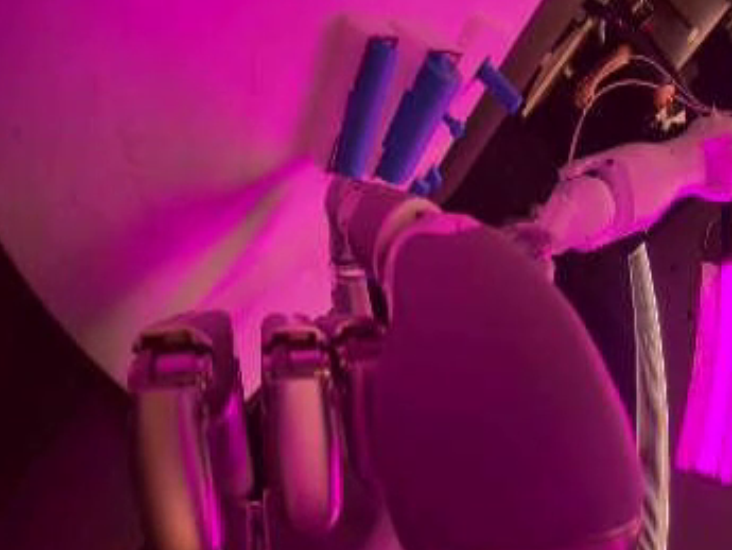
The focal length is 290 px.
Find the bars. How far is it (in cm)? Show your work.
Position in the image: (419, 117)
Edges: (398, 109), (437, 126)
Apparent size = √((437 − 398)² + (126 − 109)²) = 43 px
Physical size ≈ 2.1 cm
Distance = focal length × physical size / apparent size = 290 × 2.1 / 43 = 14.2 cm
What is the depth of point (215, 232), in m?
0.099
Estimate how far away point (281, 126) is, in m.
0.097
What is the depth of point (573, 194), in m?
0.353
